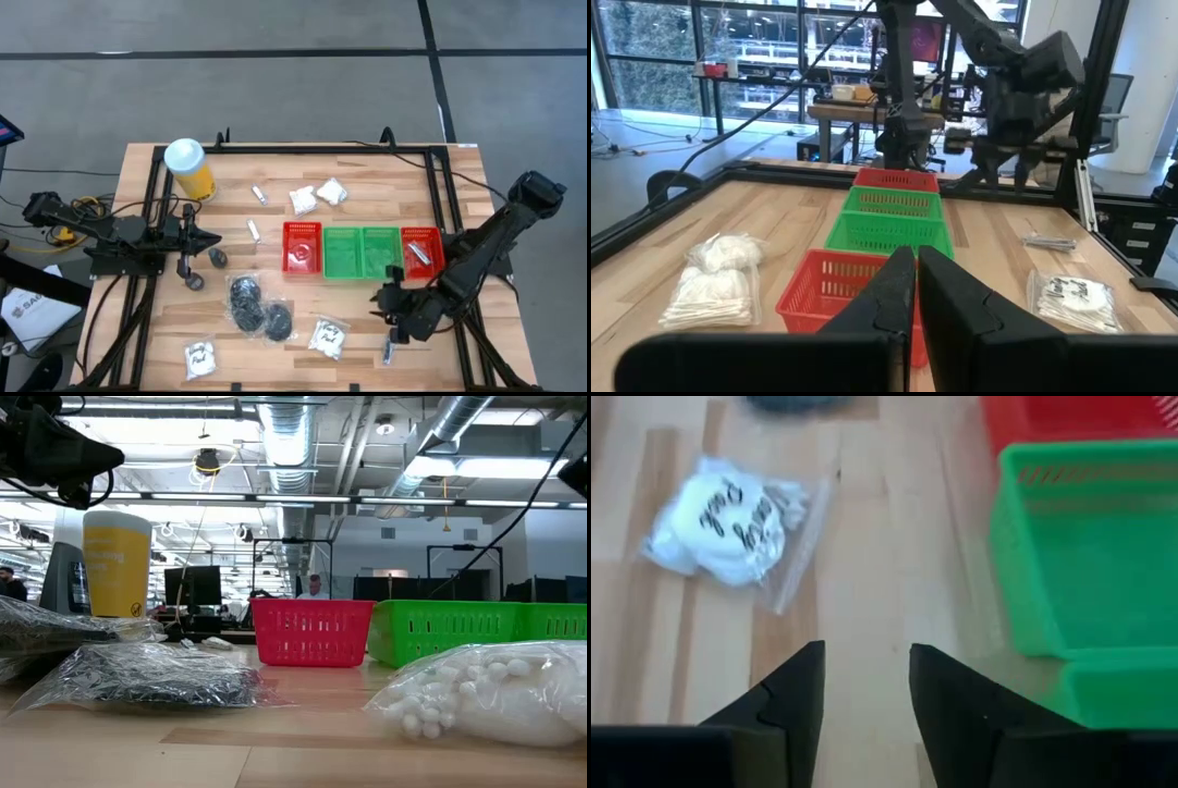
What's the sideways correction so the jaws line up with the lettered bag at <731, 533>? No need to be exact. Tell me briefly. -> Best guess: 7 cm to the left.
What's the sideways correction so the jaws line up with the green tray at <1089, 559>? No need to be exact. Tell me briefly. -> For the green tray at <1089, 559>: 15 cm to the right.
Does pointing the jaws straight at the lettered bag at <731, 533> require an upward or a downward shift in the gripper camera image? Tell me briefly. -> Should be up.
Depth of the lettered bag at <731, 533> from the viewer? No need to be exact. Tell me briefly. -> Approximately 20 cm.
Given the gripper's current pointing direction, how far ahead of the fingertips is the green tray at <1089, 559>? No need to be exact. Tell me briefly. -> Looks like 12 cm.
